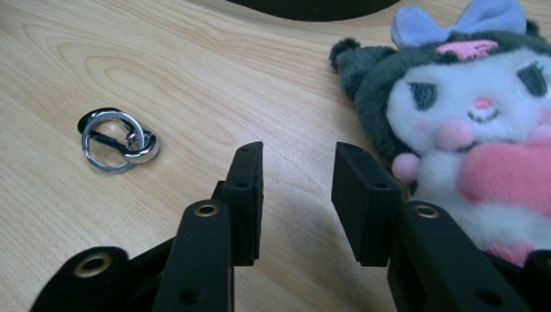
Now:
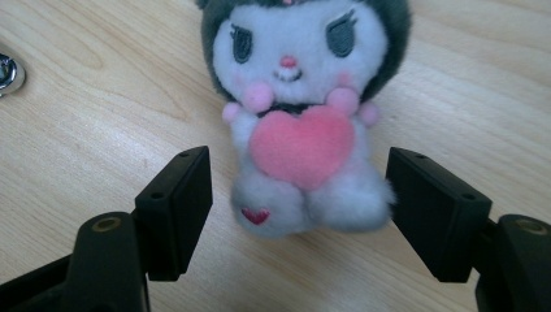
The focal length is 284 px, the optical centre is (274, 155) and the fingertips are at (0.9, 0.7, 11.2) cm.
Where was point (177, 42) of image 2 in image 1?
[308, 124]
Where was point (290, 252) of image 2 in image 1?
out of view
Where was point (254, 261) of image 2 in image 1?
out of view
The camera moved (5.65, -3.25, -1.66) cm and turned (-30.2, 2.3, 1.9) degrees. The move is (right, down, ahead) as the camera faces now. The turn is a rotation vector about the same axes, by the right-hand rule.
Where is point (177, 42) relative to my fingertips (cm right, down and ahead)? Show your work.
In image 1: (308, 124)
Lens distortion: small
With the camera's turn undone = (308, 124) rotated by (30.2, -2.3, -1.9) degrees = (299, -55)
Parallax in x = 299 - 177 = 122 px
Pixels from centre = 299 - 274 = 25 px
Depth = (focal length * move right - pixels from centre * move ahead) / parallax = (284 * 5.65 - 25 * (-1.66)) / 122 = (1604.6 - (-41.5)) / 122 = 1646.1 / 122 = 13.5 cm
Right of the camera = (x - centre x) * depth / focal length = (177 - 274) * 13.5 / 284 = -4.6 cm
Down from the camera = (y - centre y) * depth / focal length = (42 - 155) * 13.5 / 284 = -5.4 cm
Offset = (right, down, depth) - fingertips = (-4.6, -5.4, 13.5) - (0.9, 0.7, 11.2) = (-5.5, -6.1, 2.3) cm
Would closing now pinch that exact spot? no
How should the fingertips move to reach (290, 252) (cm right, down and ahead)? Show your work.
In image 1: out of view, so can't triangulate
Depth ≈ 13.3 cm
Right of the camera = (x - centre x) * depth / focal length = (290 - 274) * 13.3 / 284 = 0.7 cm
Down from the camera = (y - centre y) * depth / focal length = (252 - 155) * 13.3 / 284 = 4.5 cm
Offset = (right, down, depth) - fingertips = (0.7, 4.5, 13.3) - (0.9, 0.7, 11.2) = (-0.2, 3.8, 2.1) cm
Would closing now pinch that exact spot? no
